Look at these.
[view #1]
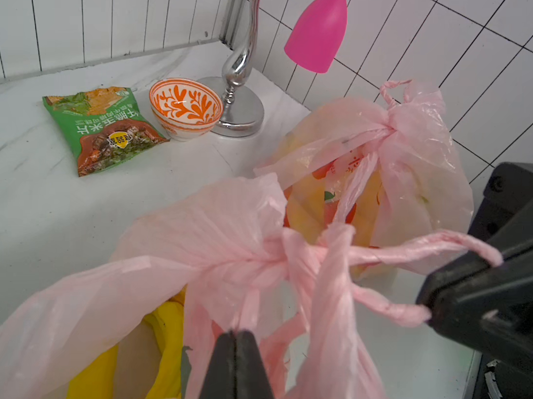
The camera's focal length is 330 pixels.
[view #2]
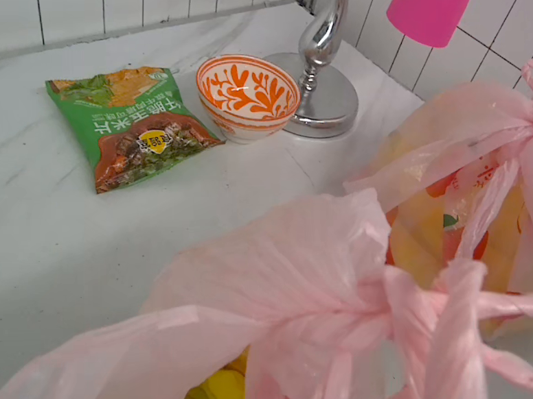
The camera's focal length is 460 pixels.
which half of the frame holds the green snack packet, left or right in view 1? Left.
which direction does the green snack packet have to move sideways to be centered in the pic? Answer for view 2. Right.
